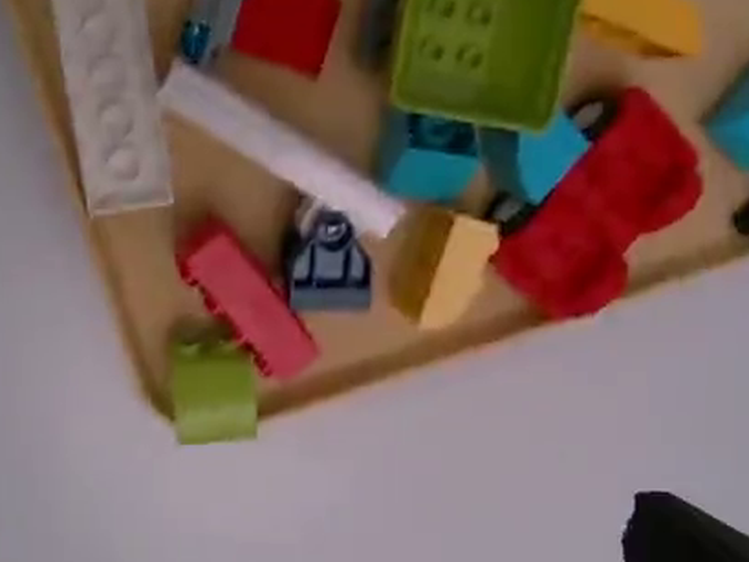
Operator: What's the grasp width for the small green block seen at 213,392?
Robot: 3.4 cm
Operator: How far from the camera would you say the green box seen at 484,57 is?
Robot: 26.1 cm
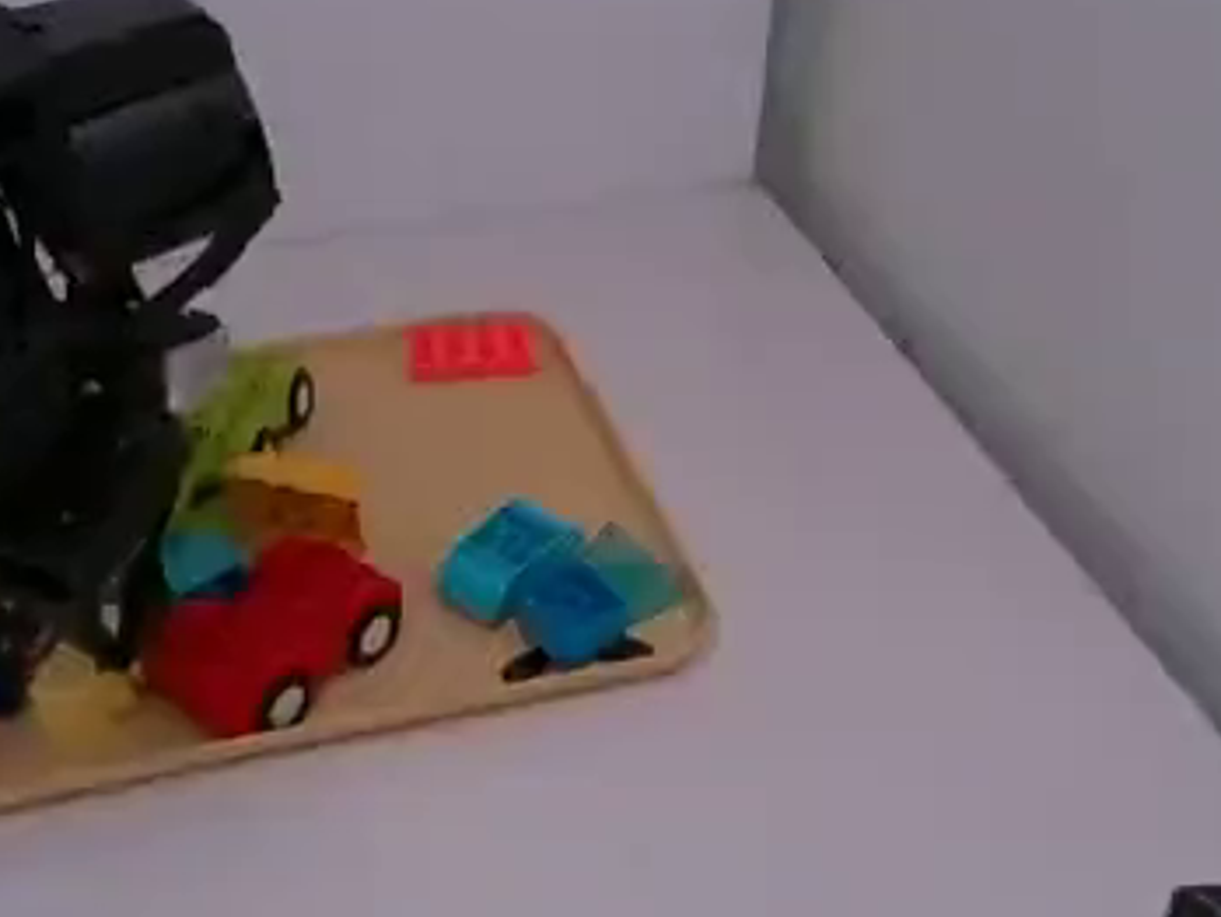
Operator: What's the grasp width for the red car seen at 271,635?
Robot: 5.2 cm
Operator: How far from the camera would you say the wooden tray seen at 456,456 is?
Robot: 65.2 cm
